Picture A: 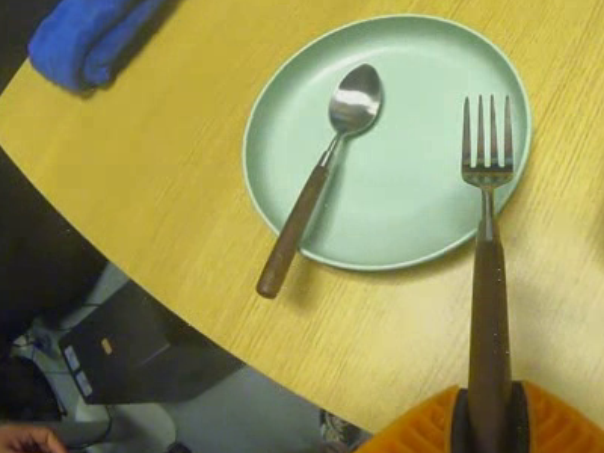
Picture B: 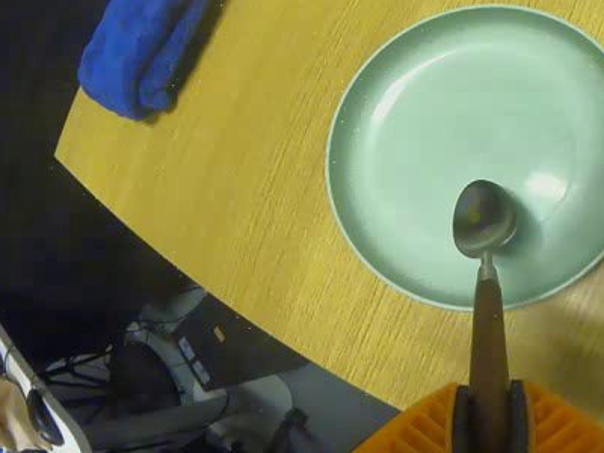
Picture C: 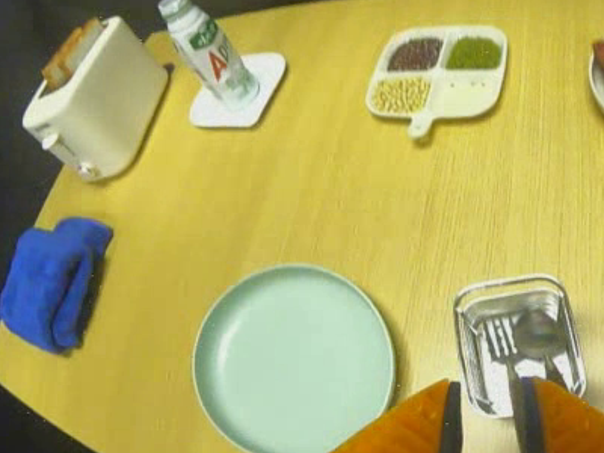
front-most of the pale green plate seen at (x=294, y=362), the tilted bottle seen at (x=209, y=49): The pale green plate
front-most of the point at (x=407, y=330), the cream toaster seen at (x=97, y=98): The point at (x=407, y=330)
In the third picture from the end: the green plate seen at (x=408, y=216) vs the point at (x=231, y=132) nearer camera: The green plate seen at (x=408, y=216)
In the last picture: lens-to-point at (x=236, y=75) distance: 64.3 centimeters
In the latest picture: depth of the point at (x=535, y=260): 38.3 centimeters
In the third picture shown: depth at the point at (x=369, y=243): 47.4 centimeters
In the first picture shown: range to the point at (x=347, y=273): 33.9 centimeters
